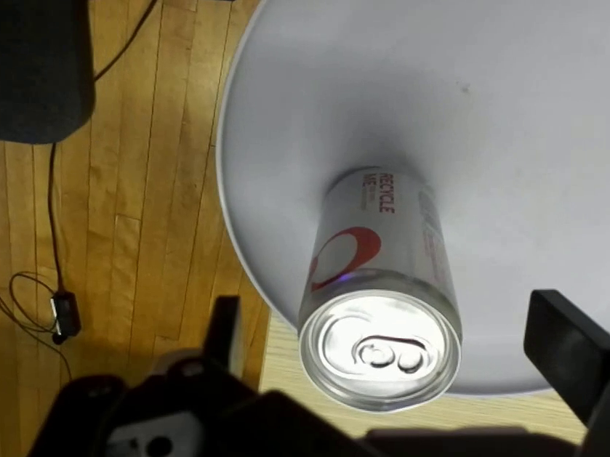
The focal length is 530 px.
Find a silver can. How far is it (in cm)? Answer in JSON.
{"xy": [385, 282], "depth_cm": 17.6}
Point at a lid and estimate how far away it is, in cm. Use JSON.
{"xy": [381, 355], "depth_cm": 18.1}
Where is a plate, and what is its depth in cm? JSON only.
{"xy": [579, 187], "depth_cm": 24.8}
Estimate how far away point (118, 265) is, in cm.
130.0
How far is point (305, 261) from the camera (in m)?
0.279
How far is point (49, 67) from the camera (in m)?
0.198
